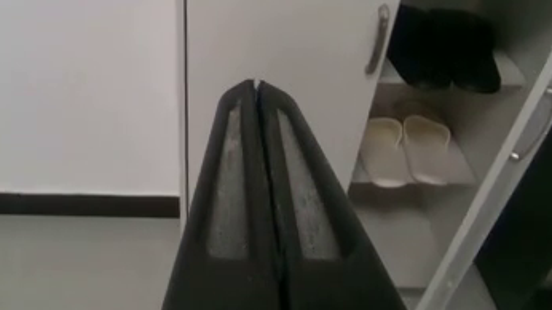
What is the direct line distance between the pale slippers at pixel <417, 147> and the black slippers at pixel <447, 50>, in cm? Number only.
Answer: 22.2
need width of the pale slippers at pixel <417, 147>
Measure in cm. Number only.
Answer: 8.4
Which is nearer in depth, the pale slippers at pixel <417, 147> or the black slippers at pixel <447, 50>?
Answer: black slippers
